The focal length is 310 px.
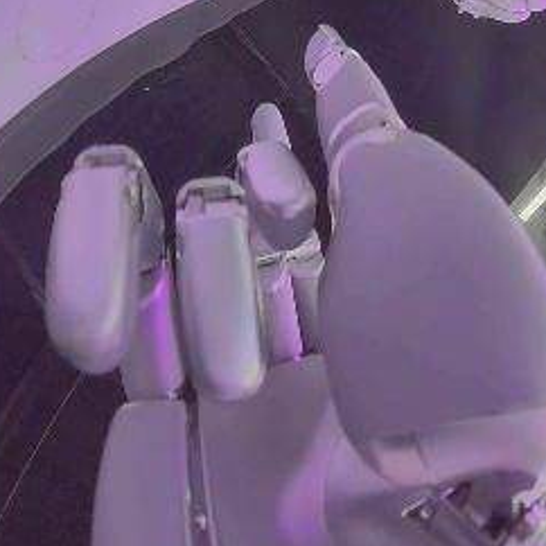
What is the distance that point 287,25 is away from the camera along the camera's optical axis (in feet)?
2.78

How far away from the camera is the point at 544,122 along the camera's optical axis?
84.3 cm

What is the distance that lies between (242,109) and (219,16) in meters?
0.52

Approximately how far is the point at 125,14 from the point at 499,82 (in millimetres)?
1244

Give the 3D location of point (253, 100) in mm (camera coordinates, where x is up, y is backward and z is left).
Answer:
(417, -877, 73)

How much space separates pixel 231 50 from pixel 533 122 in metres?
1.22

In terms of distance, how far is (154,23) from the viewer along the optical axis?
25.6cm

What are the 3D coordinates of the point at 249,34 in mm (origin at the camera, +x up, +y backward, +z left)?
(573, -820, 101)

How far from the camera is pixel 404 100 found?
99.5cm

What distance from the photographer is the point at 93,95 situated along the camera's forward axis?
0.853 feet

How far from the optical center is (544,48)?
27.20 inches

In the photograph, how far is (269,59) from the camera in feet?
2.81

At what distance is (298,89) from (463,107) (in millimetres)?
668

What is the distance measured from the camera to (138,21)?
0.23 meters

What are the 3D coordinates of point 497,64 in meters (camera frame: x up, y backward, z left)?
(0.605, -0.801, -0.834)

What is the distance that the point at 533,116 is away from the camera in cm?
84.9

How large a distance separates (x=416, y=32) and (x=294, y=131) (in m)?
0.54

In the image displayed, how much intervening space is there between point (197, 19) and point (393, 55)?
2.864ft
